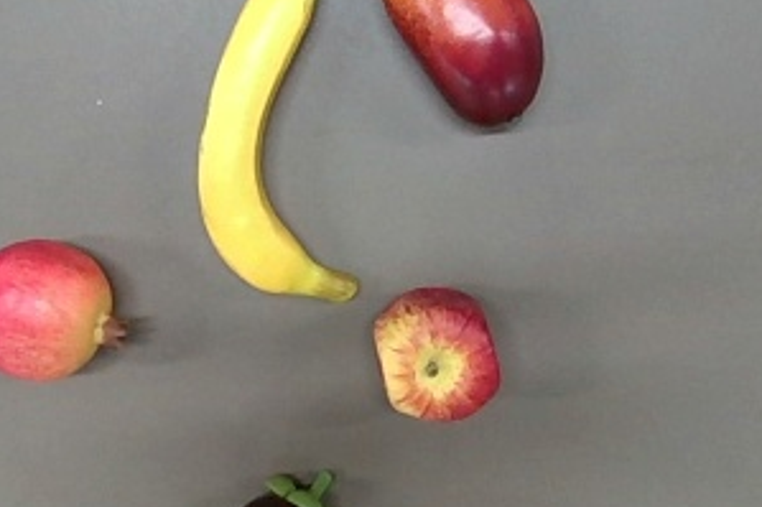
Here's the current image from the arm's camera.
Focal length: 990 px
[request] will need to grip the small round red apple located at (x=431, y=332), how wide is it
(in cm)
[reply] Probably around 5.9 cm.
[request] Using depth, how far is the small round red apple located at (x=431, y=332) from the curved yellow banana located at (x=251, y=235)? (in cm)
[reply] Roughly 11.1 cm.
